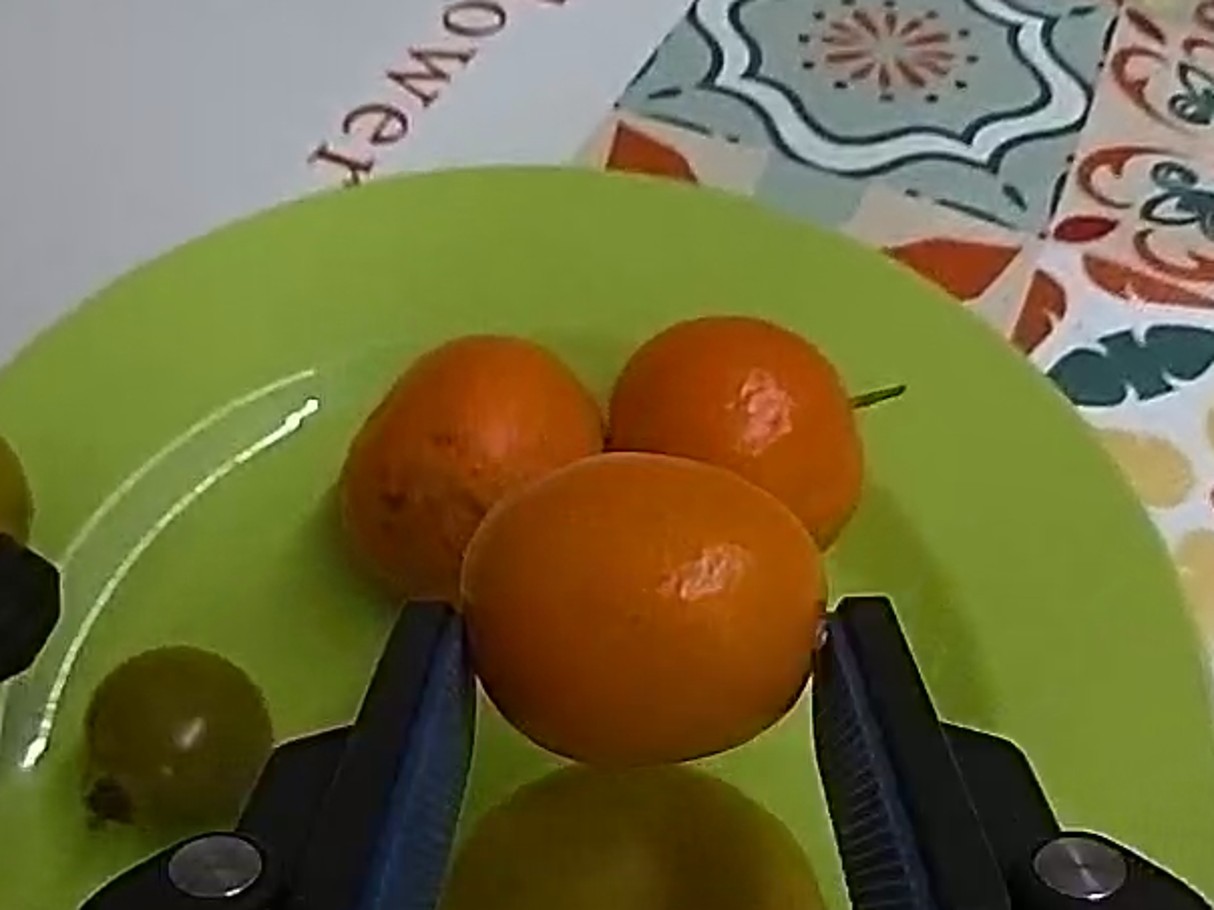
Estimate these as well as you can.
**In camera-relative terms, what left/right, up/down and forward/back movement carries the orange seen at (642, 599) to the position of the tangerine seen at (730, 390)? Use centimetres.**
right 1.2 cm, then up 1.4 cm, then forward 6.6 cm

**Is the orange seen at (642, 599) skinnier than 5.5 cm?
(A) Yes
(B) No**
A

